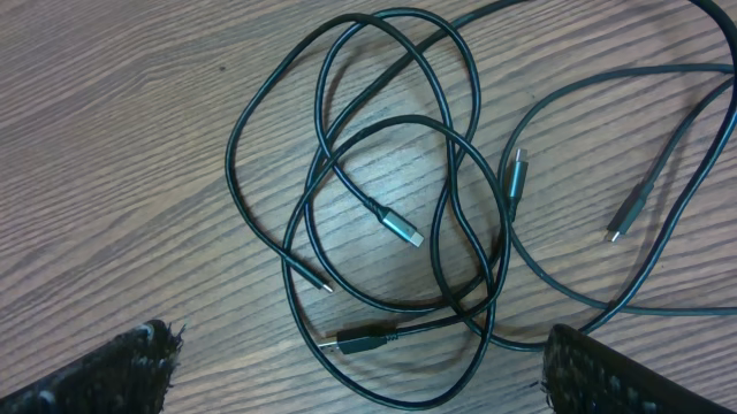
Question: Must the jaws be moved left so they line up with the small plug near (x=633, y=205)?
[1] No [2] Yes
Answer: [1] No

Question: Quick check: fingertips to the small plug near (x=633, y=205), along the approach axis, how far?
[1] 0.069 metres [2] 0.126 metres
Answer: [2] 0.126 metres

